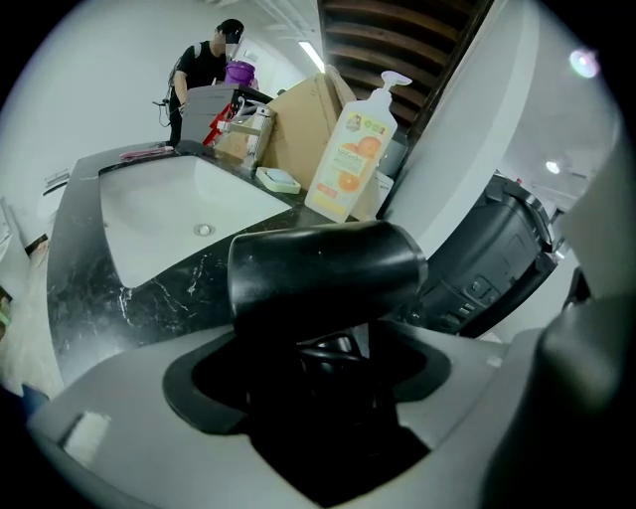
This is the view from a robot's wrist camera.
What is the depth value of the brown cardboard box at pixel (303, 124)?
~0.298 m

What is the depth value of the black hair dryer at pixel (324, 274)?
~0.071 m

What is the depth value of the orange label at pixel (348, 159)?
~0.235 m

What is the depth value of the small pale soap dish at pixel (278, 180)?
~0.330 m

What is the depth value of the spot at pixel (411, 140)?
~1.634 m

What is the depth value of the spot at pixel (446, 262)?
~0.618 m

